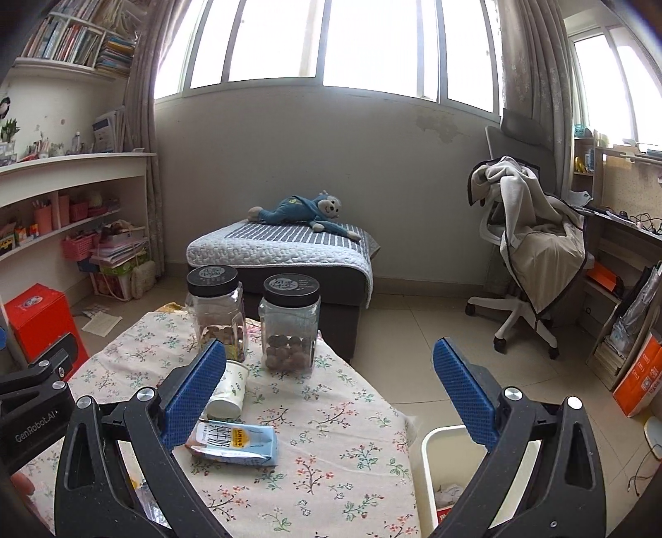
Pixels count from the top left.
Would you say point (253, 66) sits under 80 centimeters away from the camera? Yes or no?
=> no
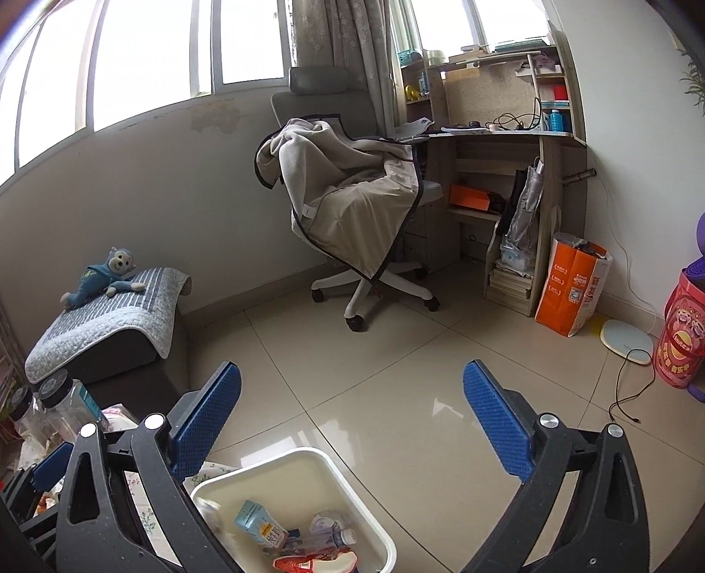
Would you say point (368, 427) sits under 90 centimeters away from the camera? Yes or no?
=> yes
